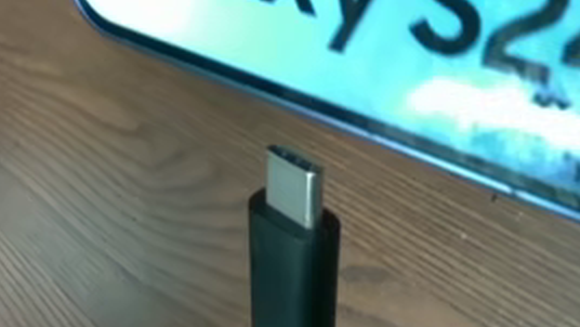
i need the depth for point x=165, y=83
402 mm
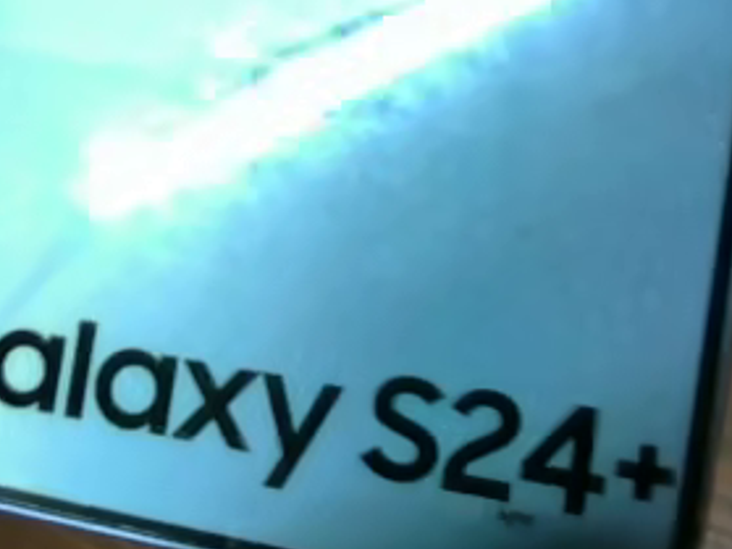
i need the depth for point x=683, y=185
73 mm
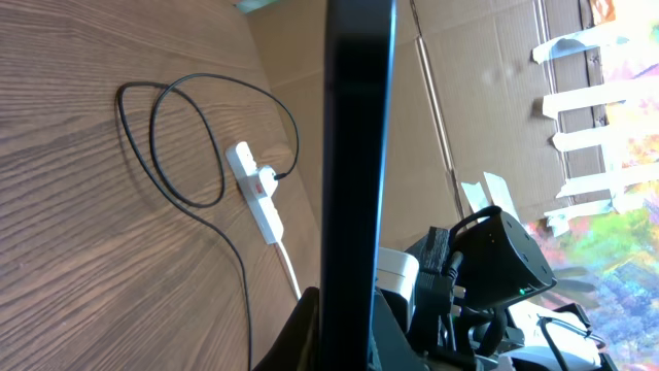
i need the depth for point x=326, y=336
63 mm
